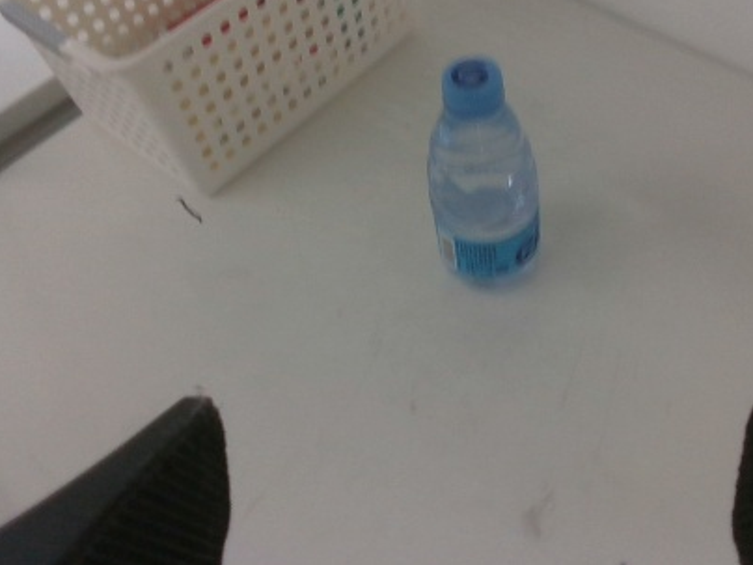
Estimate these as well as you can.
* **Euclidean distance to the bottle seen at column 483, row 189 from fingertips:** 0.35 m
